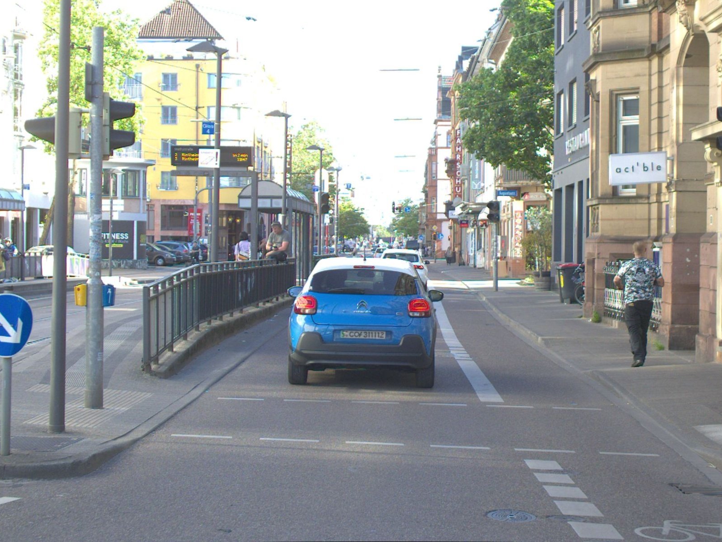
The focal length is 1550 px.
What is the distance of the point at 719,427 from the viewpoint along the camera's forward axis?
1379 centimetres

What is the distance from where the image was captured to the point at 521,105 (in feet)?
205

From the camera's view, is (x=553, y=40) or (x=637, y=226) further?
(x=553, y=40)

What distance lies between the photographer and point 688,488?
9865mm

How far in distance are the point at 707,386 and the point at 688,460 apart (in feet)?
19.1

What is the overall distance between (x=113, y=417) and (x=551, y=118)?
48.8m

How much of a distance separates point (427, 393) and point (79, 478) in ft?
25.2

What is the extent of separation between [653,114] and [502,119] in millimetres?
28668

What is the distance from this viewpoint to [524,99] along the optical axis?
63115mm

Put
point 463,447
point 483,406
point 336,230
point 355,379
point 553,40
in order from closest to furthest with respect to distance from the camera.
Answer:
point 463,447 < point 483,406 < point 355,379 < point 336,230 < point 553,40

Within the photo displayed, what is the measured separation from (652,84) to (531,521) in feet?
80.6

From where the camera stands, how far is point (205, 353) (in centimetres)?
1989

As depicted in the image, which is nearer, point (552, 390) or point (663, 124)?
point (552, 390)

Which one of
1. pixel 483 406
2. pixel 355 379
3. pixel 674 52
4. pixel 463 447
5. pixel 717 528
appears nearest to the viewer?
pixel 717 528

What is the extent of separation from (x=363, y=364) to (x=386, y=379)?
0.84m

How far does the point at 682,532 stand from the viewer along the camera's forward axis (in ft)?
26.3

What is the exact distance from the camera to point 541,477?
10033 millimetres

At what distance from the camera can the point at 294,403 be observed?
48.7ft

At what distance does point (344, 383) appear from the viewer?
57.2 ft

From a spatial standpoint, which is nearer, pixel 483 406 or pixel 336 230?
pixel 483 406

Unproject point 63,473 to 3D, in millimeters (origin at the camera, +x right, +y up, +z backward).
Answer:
(-1859, -1256, -9685)

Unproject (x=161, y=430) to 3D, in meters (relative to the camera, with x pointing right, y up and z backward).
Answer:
(-1.54, -1.22, -11.98)

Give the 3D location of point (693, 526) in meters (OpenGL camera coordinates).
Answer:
(1.76, -1.34, -8.17)
